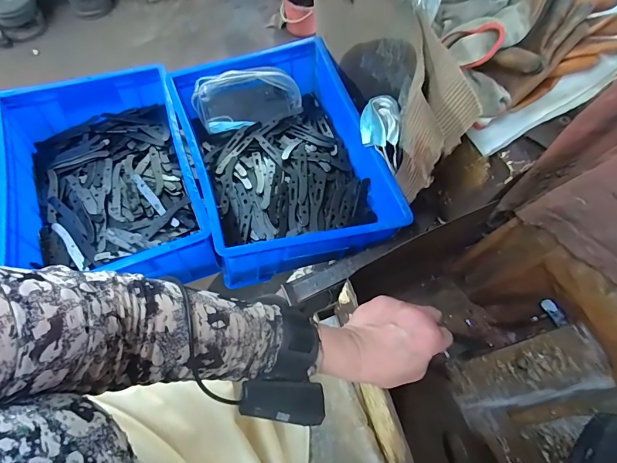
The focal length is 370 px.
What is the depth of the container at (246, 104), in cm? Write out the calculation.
Edge pixels: (193, 108), (296, 84)
Real size ≈ 20.8 cm
Size in pixels = √((296 - 193)² + (108 - 84)²) = 106 px
Depth = focal length · real size / size in pixels = 370 · 20.8 / 106 = 72.6 cm
